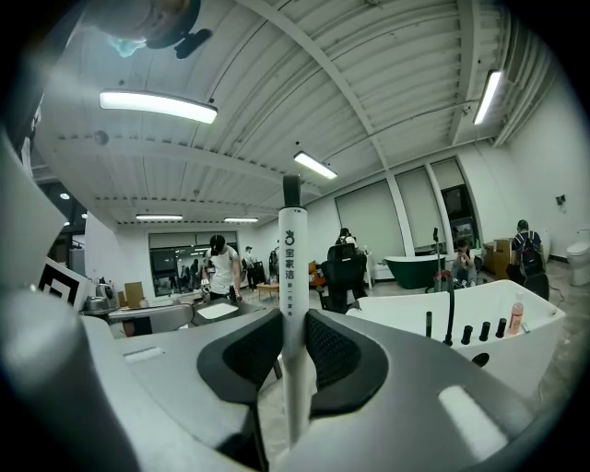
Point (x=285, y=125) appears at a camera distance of 1.57 meters.
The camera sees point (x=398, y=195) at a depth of 2.72 meters.
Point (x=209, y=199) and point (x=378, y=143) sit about 3.81 meters from each other.
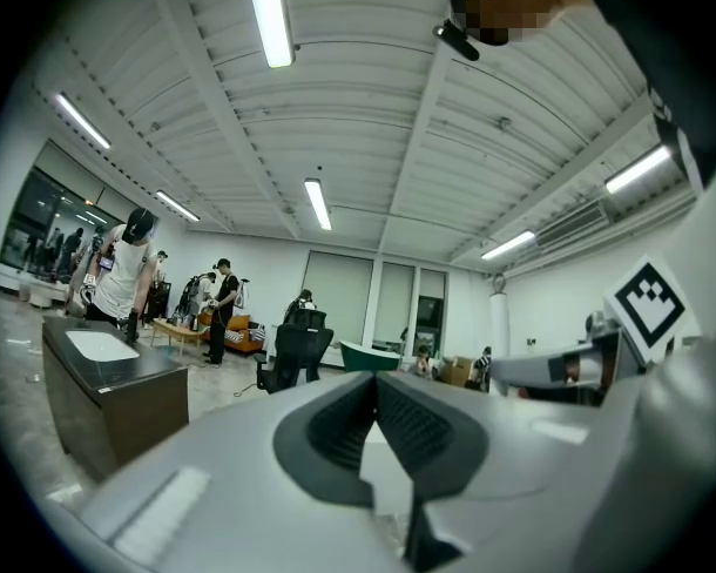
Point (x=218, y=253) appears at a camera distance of 3.81 meters.
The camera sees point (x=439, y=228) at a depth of 2.79 meters.
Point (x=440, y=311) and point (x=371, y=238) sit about 2.32 meters from each other.
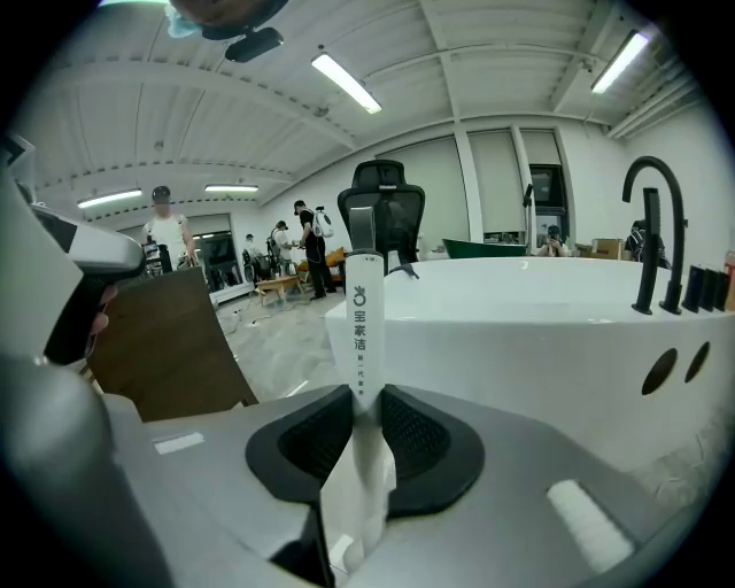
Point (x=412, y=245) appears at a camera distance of 1.01 meters.
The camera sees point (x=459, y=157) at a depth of 2.19 meters.
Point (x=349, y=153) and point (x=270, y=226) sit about 3.19 meters from each other.
